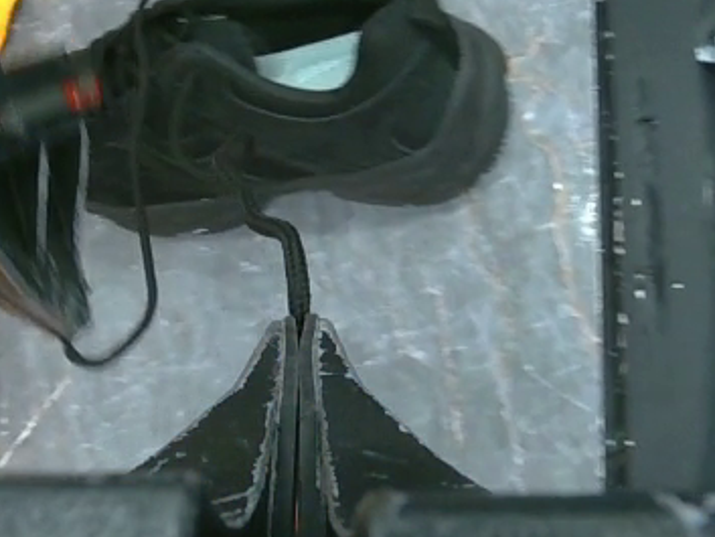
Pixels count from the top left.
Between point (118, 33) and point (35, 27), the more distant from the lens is point (35, 27).
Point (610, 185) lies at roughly 380 mm from the camera.
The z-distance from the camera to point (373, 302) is 405 mm.
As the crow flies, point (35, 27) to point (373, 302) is 307 mm.
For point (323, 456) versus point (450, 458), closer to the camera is point (323, 456).
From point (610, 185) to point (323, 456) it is 324 mm.
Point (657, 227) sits 370 mm from the camera.
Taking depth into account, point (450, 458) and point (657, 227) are 143 mm apart.
